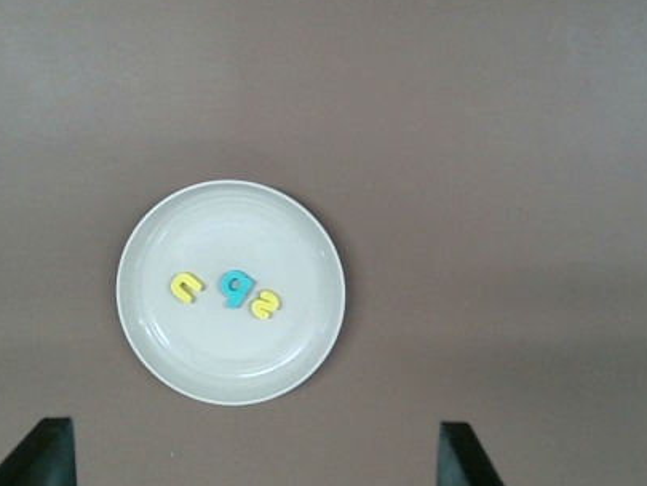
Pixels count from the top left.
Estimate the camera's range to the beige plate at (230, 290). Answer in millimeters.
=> 550
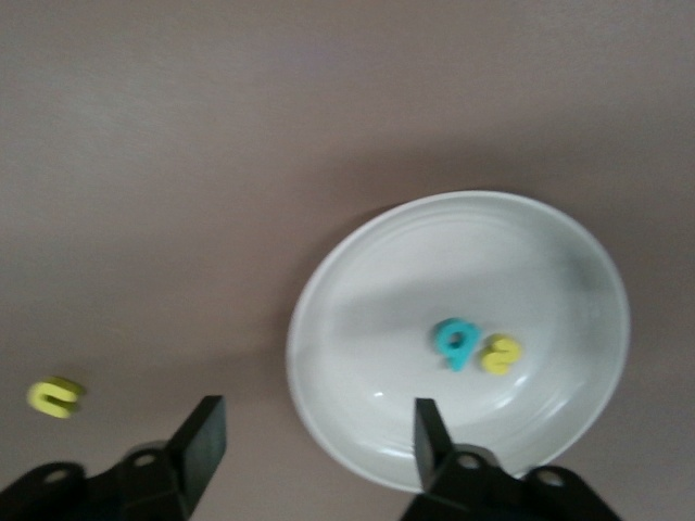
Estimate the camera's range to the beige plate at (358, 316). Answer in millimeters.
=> 256
